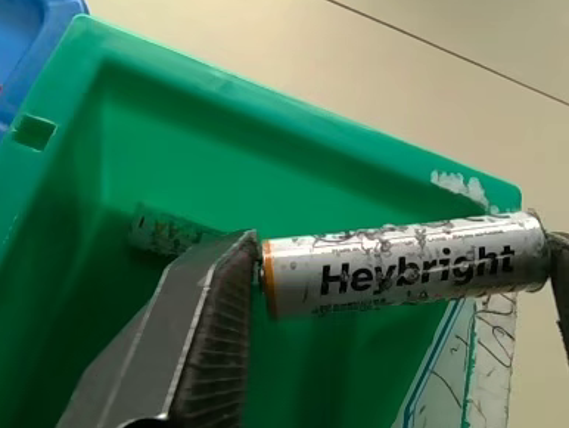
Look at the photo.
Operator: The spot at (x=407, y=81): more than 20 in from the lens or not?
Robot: no
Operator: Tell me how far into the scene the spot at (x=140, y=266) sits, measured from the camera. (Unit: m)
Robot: 0.178
